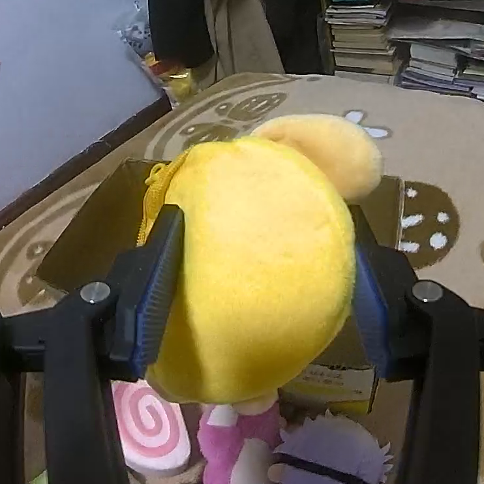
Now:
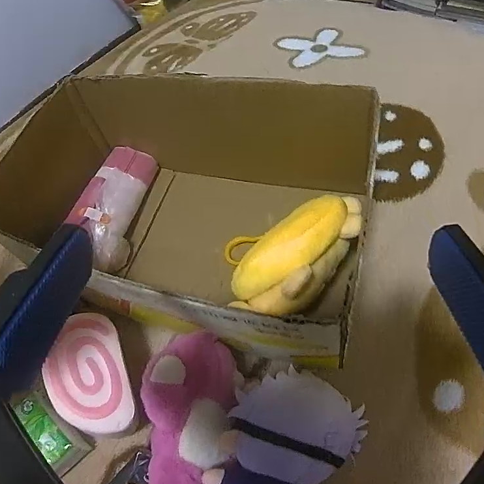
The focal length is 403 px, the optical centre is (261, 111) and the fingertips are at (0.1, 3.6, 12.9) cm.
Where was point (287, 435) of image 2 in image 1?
[325, 464]
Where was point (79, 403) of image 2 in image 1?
[139, 443]
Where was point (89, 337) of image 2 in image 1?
[149, 389]
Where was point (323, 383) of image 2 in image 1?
[355, 424]
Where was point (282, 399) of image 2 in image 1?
[321, 437]
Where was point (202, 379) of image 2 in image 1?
[252, 421]
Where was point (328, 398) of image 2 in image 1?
[360, 436]
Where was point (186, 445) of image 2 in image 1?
[236, 478]
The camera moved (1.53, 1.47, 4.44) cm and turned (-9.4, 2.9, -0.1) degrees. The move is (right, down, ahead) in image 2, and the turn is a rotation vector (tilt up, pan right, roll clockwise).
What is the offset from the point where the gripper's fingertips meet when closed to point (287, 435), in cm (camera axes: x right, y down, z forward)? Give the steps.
Same point in image 1: (325, 464)
Lens distortion: too large to triangulate
Depth ≈ 15.0 cm
Right of the camera ≈ 1.3 cm
Down from the camera ≈ 15.8 cm
From the fingertips = (right, down, depth) − fingertips = (1.3, 15.8, 15.0) − (0.1, 3.6, 12.9) = (1.2, 12.2, 2.1) cm
Between the fingers? no
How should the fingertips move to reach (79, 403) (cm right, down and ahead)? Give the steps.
Same point in image 1: (139, 443)
Lens distortion: too large to triangulate
Depth ≈ 16.5 cm
Right of the camera ≈ -10.3 cm
Down from the camera ≈ 16.4 cm
From the fingertips = (right, down, depth) − fingertips = (-10.3, 16.4, 16.5) − (0.1, 3.6, 12.9) = (-10.4, 12.8, 3.6) cm
Between the fingers? no
